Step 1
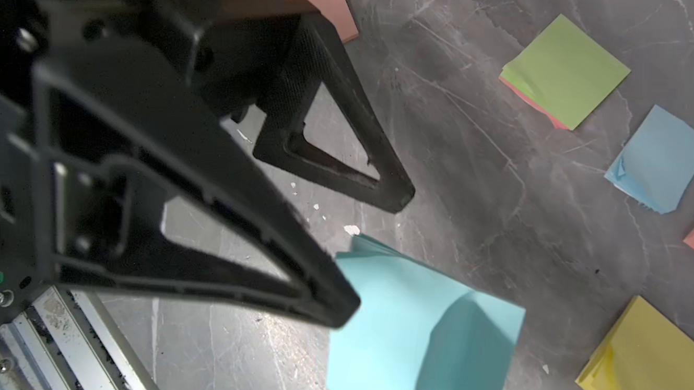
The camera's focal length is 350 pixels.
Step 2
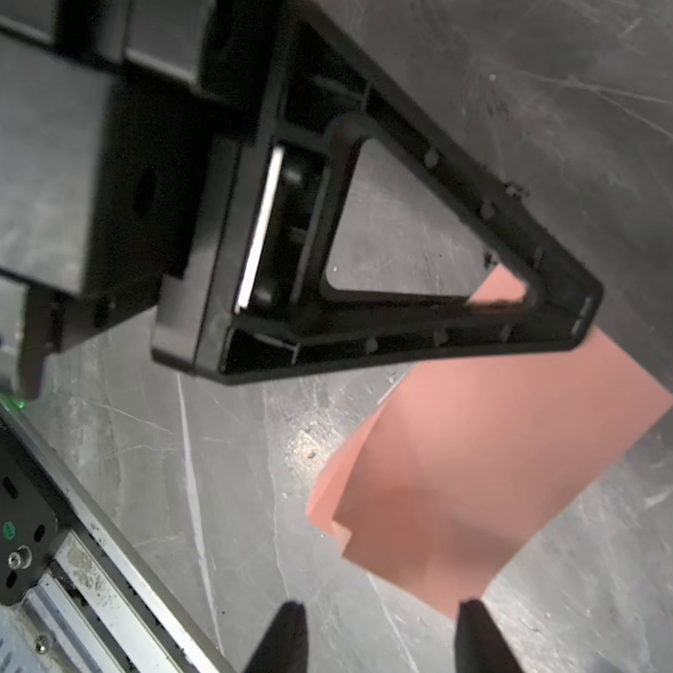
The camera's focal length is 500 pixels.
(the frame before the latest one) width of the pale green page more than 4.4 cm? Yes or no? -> Yes
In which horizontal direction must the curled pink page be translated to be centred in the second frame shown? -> Left
